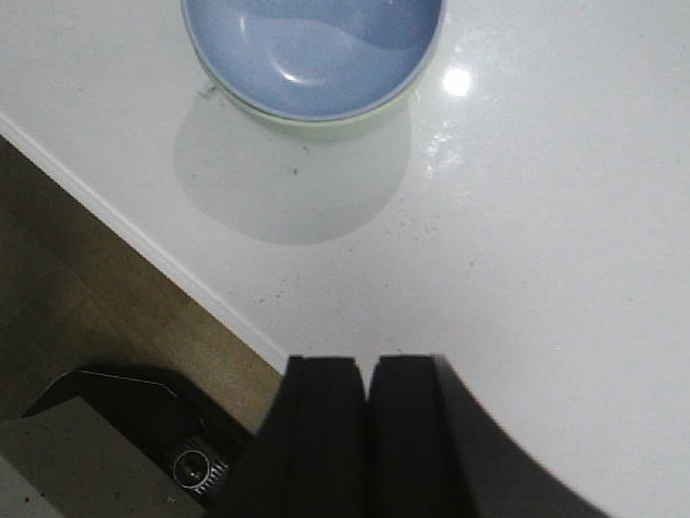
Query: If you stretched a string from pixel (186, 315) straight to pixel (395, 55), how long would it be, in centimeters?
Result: distance from pixel (186, 315) to pixel (395, 55) is roughly 81.3 cm
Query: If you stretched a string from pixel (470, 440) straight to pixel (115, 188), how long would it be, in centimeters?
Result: distance from pixel (470, 440) to pixel (115, 188) is roughly 32.3 cm
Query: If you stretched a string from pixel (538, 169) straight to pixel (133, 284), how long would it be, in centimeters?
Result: distance from pixel (538, 169) to pixel (133, 284) is roughly 87.9 cm
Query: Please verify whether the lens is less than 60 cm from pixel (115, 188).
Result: yes
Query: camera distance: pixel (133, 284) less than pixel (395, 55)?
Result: no
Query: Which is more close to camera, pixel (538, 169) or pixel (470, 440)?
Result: Between pixel (538, 169) and pixel (470, 440), the lens is nearest to pixel (470, 440).
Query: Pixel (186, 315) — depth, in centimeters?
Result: The distance from the camera to pixel (186, 315) is 108.2 cm.
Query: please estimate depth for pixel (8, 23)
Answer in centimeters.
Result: Looking through the camera, pixel (8, 23) is about 39.7 cm away.
